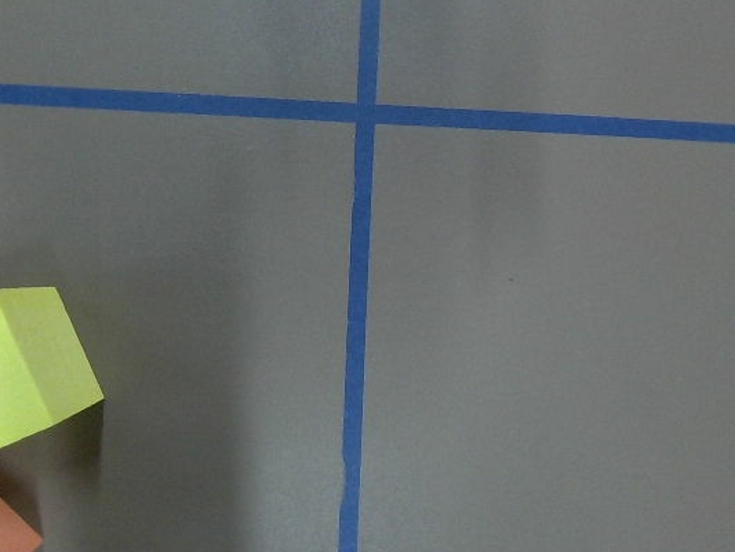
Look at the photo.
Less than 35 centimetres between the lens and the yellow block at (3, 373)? yes
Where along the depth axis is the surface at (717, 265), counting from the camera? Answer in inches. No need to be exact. 14 inches
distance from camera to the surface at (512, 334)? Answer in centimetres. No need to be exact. 34 centimetres
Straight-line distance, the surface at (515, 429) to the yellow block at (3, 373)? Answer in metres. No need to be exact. 0.25 metres
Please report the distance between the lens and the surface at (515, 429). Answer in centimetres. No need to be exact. 34 centimetres
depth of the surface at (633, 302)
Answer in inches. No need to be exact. 14 inches
